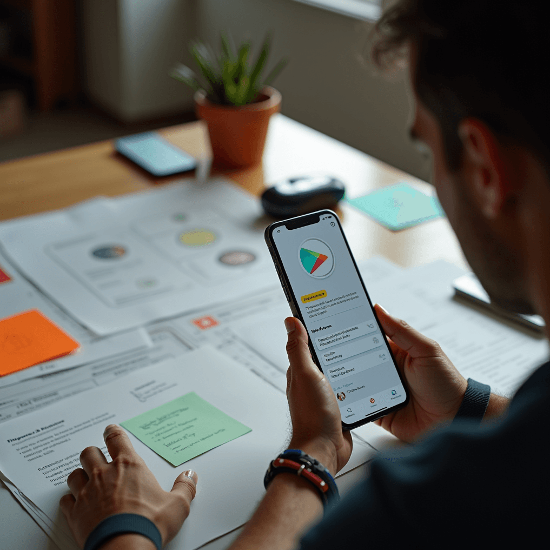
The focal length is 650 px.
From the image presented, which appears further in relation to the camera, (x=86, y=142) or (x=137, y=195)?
(x=86, y=142)

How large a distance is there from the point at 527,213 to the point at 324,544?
0.27m

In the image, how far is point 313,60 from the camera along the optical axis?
2.80 m

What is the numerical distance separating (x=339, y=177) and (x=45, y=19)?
2.62 m

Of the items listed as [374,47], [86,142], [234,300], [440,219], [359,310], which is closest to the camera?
[374,47]

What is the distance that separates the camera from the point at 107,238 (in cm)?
119

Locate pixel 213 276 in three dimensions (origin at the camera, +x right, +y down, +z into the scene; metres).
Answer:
(-0.10, 0.00, 1.09)

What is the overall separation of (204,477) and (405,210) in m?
0.79

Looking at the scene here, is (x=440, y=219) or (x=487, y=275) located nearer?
(x=487, y=275)

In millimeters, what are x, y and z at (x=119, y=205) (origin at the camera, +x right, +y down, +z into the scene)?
(-308, -139, 1298)

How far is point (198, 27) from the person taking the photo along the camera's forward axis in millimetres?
3450

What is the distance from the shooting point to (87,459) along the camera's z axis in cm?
67

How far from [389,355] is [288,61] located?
2.40 meters

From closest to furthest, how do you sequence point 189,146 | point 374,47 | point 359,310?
point 374,47
point 359,310
point 189,146

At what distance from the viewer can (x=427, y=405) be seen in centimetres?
77

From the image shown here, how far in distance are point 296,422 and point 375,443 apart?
0.39ft

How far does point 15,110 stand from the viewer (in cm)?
334

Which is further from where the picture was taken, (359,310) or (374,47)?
(359,310)

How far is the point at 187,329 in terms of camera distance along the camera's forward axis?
0.95 m

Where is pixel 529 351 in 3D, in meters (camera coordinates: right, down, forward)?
(0.36, 0.11, 0.92)

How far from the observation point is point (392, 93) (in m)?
2.47

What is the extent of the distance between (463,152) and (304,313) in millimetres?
325

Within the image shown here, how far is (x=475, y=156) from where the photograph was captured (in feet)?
1.57
